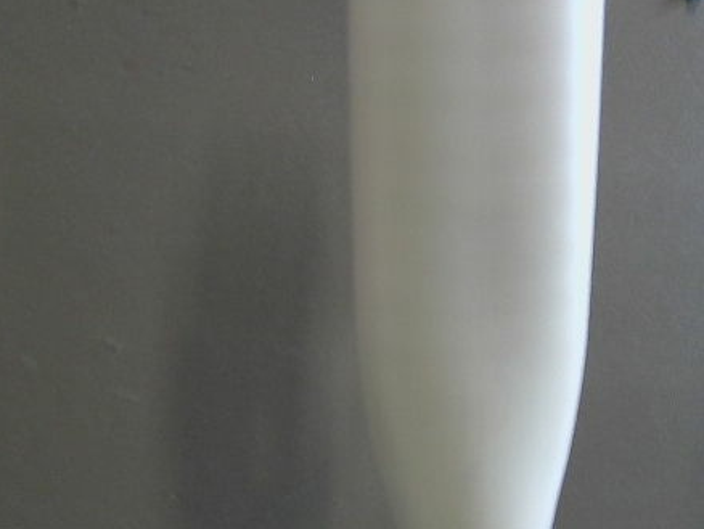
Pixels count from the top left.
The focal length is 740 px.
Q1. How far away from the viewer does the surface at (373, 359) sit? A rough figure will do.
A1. Approximately 12 centimeters

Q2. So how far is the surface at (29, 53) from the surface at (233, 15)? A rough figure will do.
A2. Approximately 8 centimeters

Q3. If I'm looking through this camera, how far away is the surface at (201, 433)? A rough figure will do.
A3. Approximately 29 centimeters

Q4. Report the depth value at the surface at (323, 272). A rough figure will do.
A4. Approximately 29 centimeters

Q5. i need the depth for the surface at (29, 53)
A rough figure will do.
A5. Approximately 28 centimeters

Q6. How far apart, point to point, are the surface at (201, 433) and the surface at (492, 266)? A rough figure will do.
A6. Approximately 20 centimeters

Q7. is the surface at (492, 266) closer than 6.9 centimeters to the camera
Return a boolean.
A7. False

